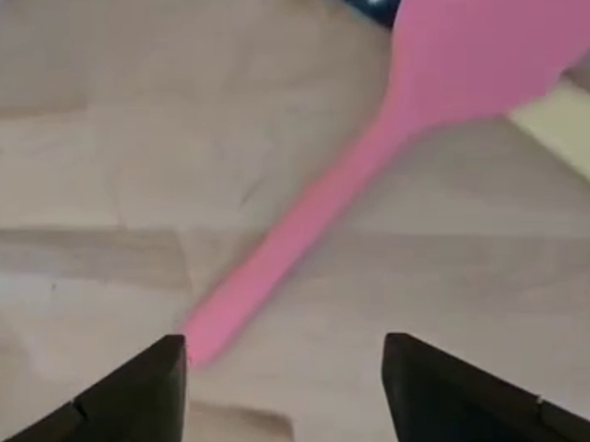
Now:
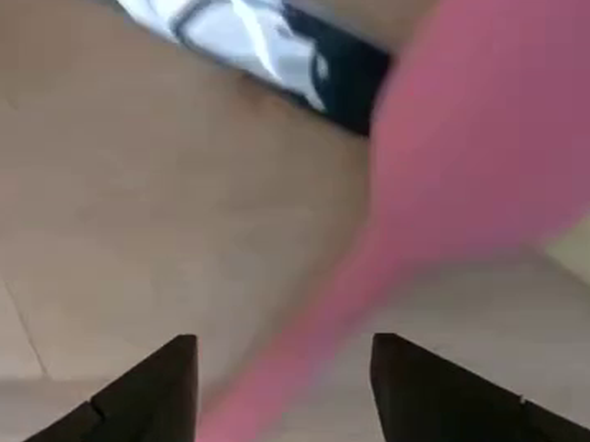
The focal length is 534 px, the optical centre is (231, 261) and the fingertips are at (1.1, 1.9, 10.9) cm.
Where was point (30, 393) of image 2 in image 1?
[107, 241]
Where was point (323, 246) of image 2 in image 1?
[352, 115]
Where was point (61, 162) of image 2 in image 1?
[150, 43]
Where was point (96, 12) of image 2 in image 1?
out of view
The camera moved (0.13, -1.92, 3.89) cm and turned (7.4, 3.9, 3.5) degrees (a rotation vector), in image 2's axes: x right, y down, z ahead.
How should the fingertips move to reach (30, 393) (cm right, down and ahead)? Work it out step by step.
Match in image 1: (107, 241)
Lens distortion: small
With the camera's turn undone = (107, 241) rotated by (-7.4, -3.9, -3.5) degrees = (68, 319)
Parallax in y = 319 − 393 = -74 px
Pixels from centre = 319 − 261 = 58 px
Depth = (focal length × move down − pixels from centre × move ahead) / parallax = (534 × (-1.92) − 58 × 3.89) / (-74) = (-1025.28 − 225.62) / (-74) = -1250.9 / (-74) = 16.9 cm
Right of the camera = (x − centre x) × depth / focal length = (30 − 231) × 16.9 / 534 = -6.4 cm
Down from the camera = (y − centre y) × depth / focal length = (393 − 261) × 16.9 / 534 = 4.2 cm
From the fingertips = (right, down, depth) − fingertips = (-6.4, 4.2, 16.9) − (1.1, 1.9, 10.9) = (-7.5, 2.3, 6.0) cm
Between the fingers? no
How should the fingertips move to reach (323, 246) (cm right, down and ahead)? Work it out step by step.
Match in image 1: (352, 115)
Lens distortion: small
With the camera's turn undone = (352, 115) rotated by (-7.4, -3.9, -3.5) degrees = (305, 183)
Parallax in y = 183 − 246 = -63 px
Pixels from centre = 183 − 261 = -78 px
Depth = (focal length × move down − pixels from centre × move ahead) / parallax = (534 × (-1.92) − (-78) × 3.89) / (-63) = (-1025.28 − (-303.42)) / (-63) = -721.86 / (-63) = 11.5 cm
Right of the camera = (x − centre x) × depth / focal length = (323 − 231) × 11.5 / 534 = 2.0 cm
Down from the camera = (y − centre y) × depth / focal length = (246 − 261) × 11.5 / 534 = -0.3 cm
From the fingertips = (right, down, depth) − fingertips = (2.0, -0.3, 11.5) − (1.1, 1.9, 10.9) = (0.9, -2.2, 0.6) cm
Between the fingers? no
